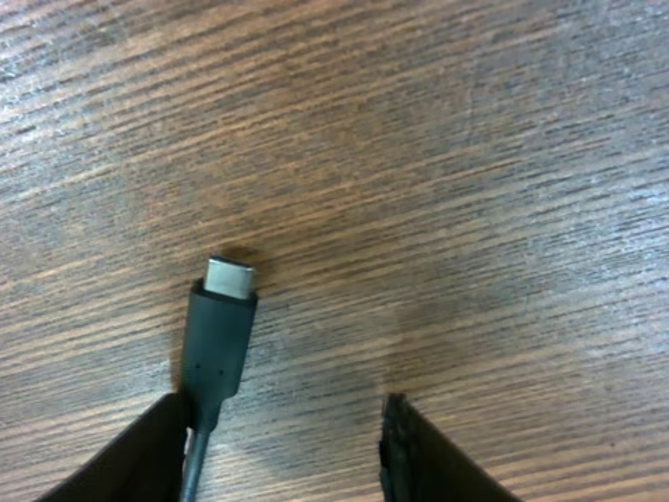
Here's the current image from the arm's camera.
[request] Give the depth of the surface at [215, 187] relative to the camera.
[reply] ~75 mm
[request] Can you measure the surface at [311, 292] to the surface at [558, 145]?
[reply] ~49 mm
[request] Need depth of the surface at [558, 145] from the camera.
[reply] ~78 mm
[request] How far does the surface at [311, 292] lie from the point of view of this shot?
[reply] ~86 mm
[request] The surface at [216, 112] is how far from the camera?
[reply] ~69 mm
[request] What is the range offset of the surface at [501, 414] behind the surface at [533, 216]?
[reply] ~21 mm
